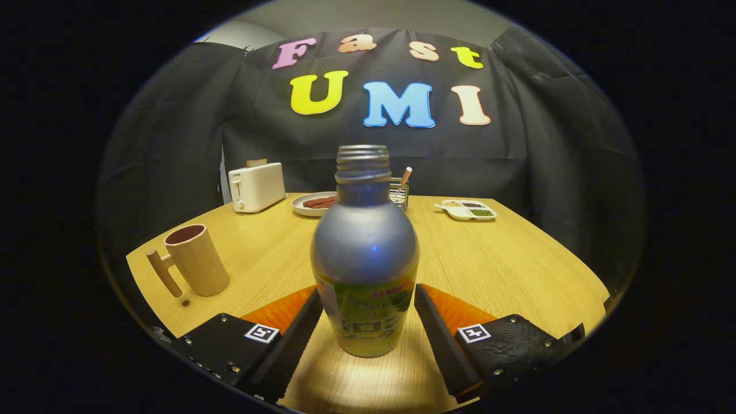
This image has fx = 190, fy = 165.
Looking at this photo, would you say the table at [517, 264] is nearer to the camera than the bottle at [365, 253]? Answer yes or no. No.
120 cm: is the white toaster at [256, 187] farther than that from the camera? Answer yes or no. No.
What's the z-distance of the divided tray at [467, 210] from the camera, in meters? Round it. 0.46 m.
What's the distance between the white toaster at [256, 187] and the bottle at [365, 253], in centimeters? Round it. 61 cm.
